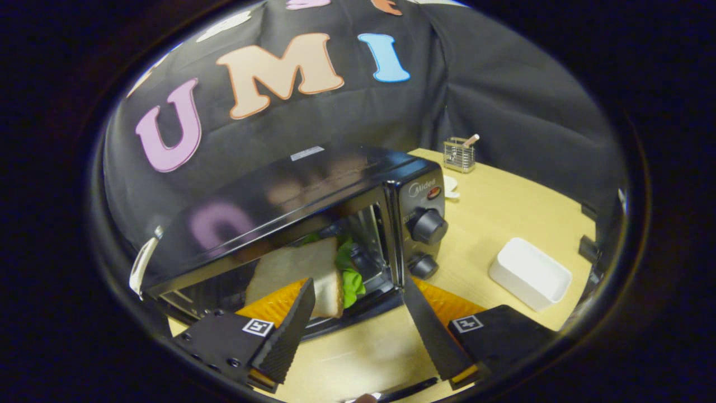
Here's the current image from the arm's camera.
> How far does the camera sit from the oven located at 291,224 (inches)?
3.9 in
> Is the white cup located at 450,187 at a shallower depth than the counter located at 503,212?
No
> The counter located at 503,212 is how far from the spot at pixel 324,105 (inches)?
23.3 in
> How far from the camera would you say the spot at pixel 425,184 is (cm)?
13.1 cm
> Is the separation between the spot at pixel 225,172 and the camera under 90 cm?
Yes
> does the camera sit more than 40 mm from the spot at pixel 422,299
Yes
